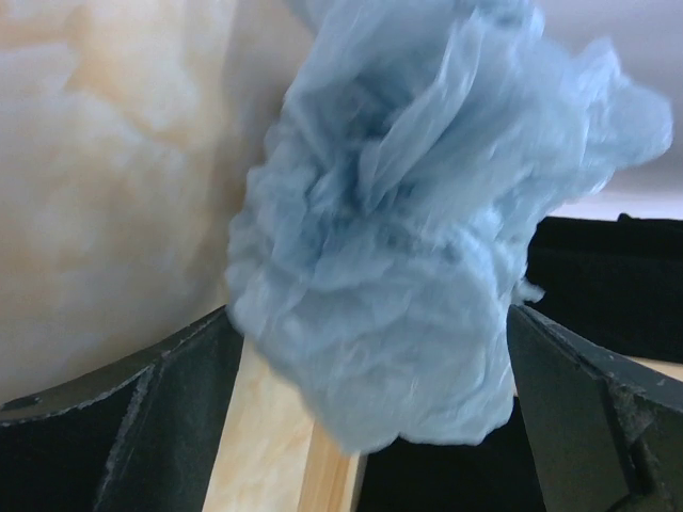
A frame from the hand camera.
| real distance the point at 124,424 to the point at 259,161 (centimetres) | 12 |
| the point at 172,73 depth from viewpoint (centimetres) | 14 |
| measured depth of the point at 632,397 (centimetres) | 7 |
